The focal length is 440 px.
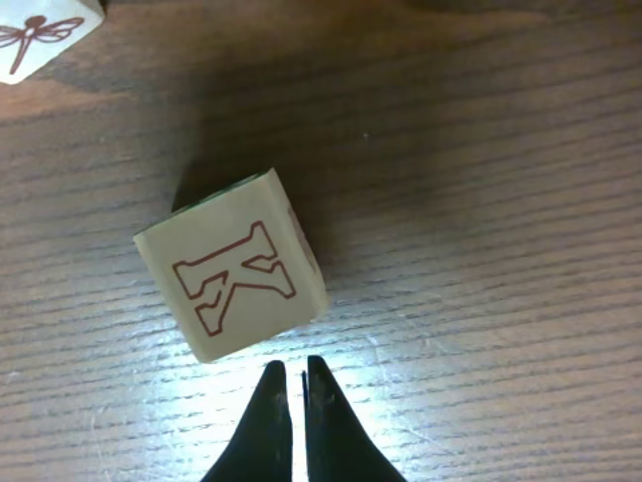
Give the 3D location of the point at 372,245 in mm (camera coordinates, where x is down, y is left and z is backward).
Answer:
(1, -13, -116)

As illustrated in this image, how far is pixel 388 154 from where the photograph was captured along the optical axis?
0.368 feet

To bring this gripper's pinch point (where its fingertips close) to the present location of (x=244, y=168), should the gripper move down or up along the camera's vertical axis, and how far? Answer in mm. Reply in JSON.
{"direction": "up", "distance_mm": 53}

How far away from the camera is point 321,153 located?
11.1cm

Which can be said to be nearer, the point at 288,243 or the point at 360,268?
the point at 288,243

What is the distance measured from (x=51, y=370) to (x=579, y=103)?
6.22 inches

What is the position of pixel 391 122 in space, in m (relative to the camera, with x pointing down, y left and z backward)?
(-0.030, -0.017, -0.111)

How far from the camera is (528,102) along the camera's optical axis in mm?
112

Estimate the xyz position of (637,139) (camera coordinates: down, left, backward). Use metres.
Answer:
(-0.026, -0.080, -0.116)

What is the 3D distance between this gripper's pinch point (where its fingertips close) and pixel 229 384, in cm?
3.3

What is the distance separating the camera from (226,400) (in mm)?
122

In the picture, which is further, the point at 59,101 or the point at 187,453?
the point at 187,453

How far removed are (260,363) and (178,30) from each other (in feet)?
0.293

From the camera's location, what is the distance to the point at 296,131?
109 millimetres

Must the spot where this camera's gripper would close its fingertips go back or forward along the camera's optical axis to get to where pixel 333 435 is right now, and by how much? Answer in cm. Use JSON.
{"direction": "back", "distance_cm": 3.2}

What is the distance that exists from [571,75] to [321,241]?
74 mm

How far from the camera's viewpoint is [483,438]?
130 mm

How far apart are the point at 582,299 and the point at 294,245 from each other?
85mm

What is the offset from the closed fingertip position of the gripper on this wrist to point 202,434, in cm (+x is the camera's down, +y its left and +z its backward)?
(2.2, 2.6, -2.9)

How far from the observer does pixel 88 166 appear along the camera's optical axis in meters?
0.107

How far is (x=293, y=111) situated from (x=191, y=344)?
6.1cm

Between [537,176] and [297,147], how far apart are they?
62mm

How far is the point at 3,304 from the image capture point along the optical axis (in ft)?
0.368

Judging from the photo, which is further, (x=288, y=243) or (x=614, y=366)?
(x=614, y=366)

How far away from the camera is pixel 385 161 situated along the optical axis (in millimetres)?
112
